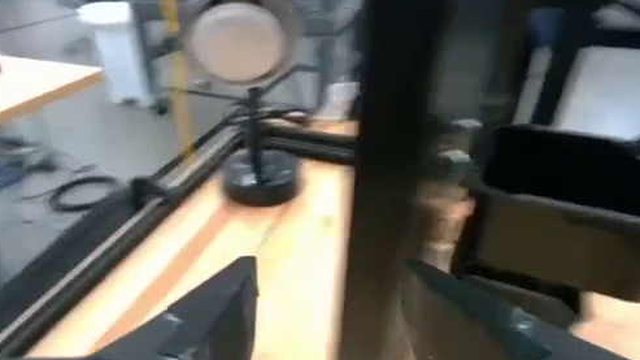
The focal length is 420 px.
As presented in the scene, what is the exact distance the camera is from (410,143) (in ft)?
0.364

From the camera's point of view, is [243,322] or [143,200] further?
[143,200]

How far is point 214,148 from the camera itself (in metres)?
0.728

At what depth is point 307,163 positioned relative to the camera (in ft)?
2.444

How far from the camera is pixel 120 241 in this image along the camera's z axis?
519mm

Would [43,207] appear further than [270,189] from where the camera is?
Yes

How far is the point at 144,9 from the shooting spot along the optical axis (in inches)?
92.46

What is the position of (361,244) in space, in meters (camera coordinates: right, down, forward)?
(0.012, 0.020, 0.128)

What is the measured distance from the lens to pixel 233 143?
2.489ft

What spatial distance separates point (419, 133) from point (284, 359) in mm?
342

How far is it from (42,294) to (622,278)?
52.3 centimetres

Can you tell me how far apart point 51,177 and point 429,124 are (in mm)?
2620

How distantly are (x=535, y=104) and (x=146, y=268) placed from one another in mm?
1044

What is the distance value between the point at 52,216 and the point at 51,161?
63.1 cm

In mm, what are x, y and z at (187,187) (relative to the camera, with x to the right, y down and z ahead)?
(-203, 12, 633)

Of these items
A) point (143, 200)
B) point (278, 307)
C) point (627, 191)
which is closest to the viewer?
point (627, 191)

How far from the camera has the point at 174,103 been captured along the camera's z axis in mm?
2912

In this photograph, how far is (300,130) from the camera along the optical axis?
0.793 metres

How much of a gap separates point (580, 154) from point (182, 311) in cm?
31.2

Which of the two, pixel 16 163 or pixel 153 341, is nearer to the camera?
pixel 153 341

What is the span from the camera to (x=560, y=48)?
1.047m

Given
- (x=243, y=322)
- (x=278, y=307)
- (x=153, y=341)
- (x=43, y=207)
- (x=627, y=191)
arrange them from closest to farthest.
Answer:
(x=153, y=341)
(x=243, y=322)
(x=627, y=191)
(x=278, y=307)
(x=43, y=207)

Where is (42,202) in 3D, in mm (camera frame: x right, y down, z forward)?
(-1412, 111, 2042)
